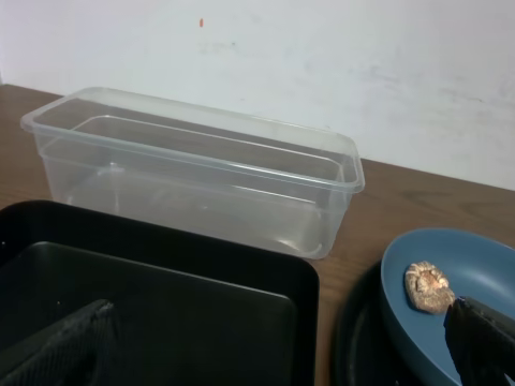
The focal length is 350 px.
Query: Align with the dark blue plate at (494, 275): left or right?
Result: right
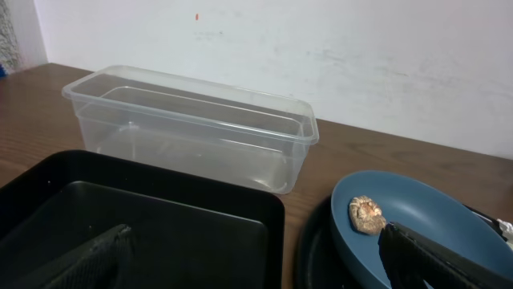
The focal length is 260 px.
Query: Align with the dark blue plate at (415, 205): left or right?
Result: right
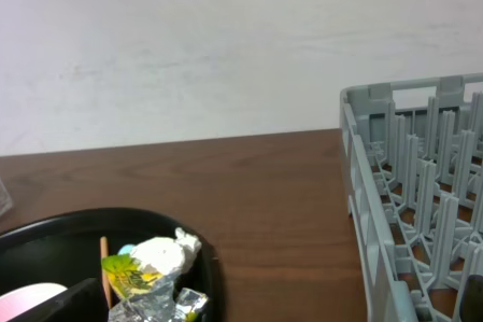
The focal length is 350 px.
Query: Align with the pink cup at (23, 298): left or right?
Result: left
